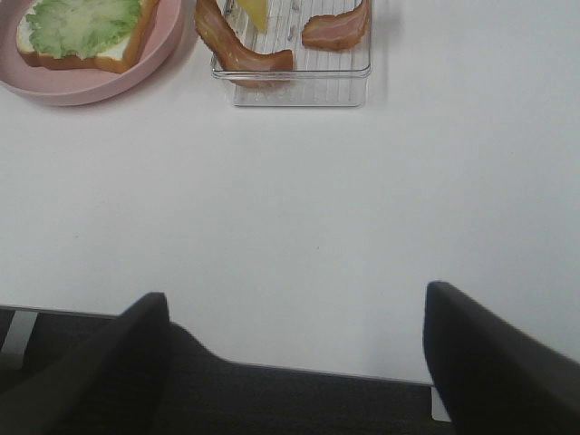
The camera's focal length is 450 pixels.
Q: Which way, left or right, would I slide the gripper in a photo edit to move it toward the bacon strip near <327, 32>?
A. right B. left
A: A. right
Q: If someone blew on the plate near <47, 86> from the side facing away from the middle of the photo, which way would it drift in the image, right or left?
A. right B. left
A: A. right
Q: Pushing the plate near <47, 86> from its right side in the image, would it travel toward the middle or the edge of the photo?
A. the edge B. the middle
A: A. the edge
